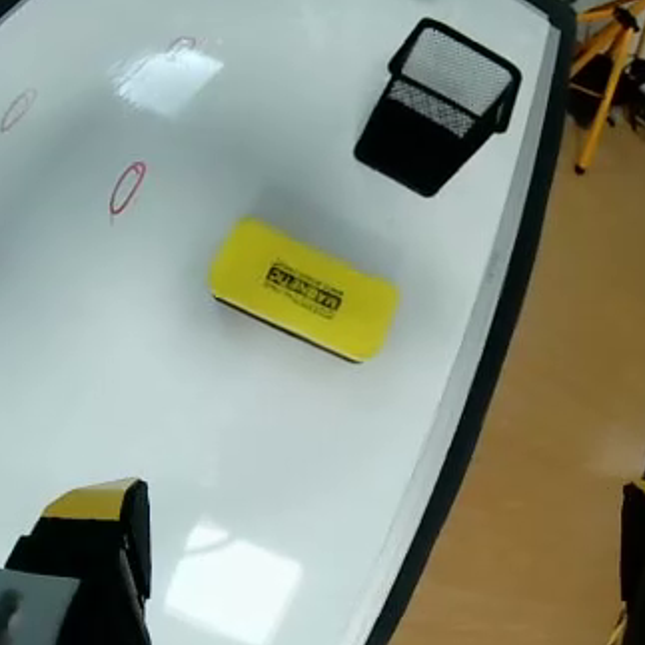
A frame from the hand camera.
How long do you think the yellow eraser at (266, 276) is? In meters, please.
I'd put the yellow eraser at (266, 276) at 0.11 meters.

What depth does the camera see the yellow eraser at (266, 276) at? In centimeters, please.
24 centimeters or so.

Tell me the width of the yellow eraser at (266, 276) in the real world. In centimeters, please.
5 centimeters or so.

